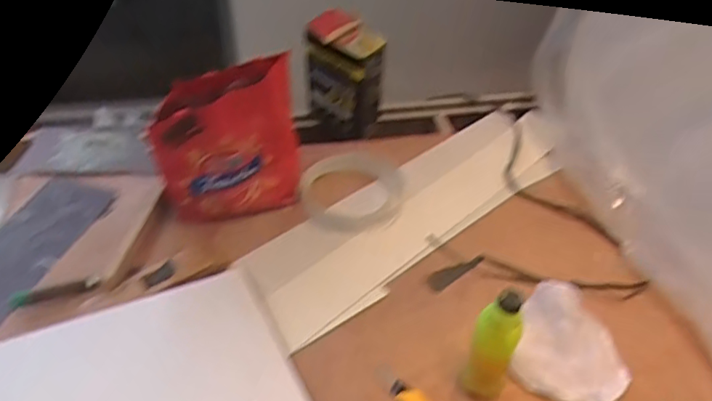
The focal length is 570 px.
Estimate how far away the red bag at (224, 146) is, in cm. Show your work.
Opposite edges: (223, 69), (223, 219)
Real size: about 27.3 cm
Size in the image = 219 - 69 = 150 px
Depth = focal length * real size / size in the image = 570 * 27.3 / 150 = 103.7 cm
